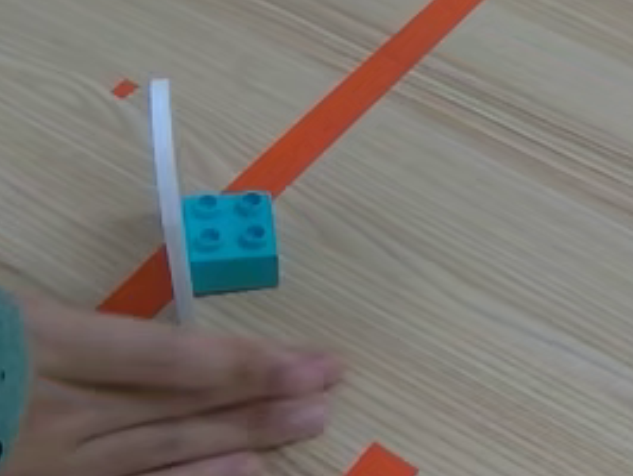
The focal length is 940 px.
Checking point (560,417) against point (455,172), the one with less depth is point (560,417).
From the viewpoint of this photo, point (229,289) is 36 centimeters away.
The teal block at (232,239) appears at a camera distance of 36 centimeters.
